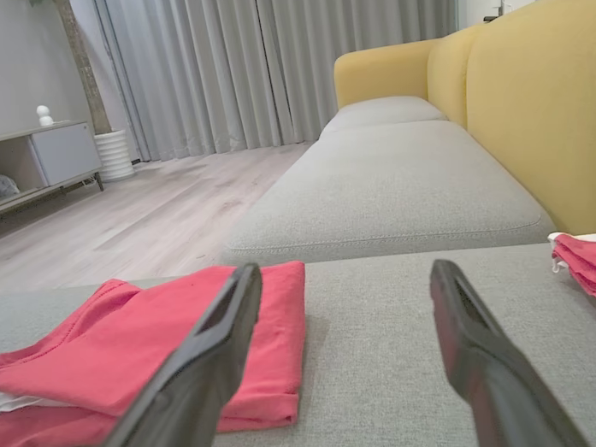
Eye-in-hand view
**Question:** Which of the point at (x=408, y=421) and the point at (x=20, y=220) is at the front, depth-wise?
**Answer:** point at (x=408, y=421)

**Question:** How much depth separates the point at (x=188, y=209) from the point at (x=140, y=71)? Report lengths in m. Leave out the unit.
**Answer:** 1.56

**Question:** The point at (x=258, y=98) is how far from the camera? Report lengths in m. Leave out the unit.
**Answer:** 3.66

**Question:** Tell me the distance between the camera and the point at (x=27, y=373). Report lengths in m. Leave out the unit.
**Answer:** 0.29

**Question:** Estimate, in the real 3D scene, the distance from the point at (x=188, y=209) to the point at (x=408, y=421). Report lengths in m. Leave out the unit.
**Answer:** 2.09

**Question:** Can you tell if the point at (x=398, y=367) is more than 0.2 m away from the camera? (Y/N)
**Answer:** Y.

**Question:** Using depth, how far is the point at (x=27, y=373) from the point at (x=20, y=220)? Report lengths in m. Leave out the unit.
**Answer:** 2.76

**Question:** Could you work out the distance between the point at (x=258, y=98) and the point at (x=140, y=71)? Report lengths in m. Leave out the unit.
**Answer:** 1.04

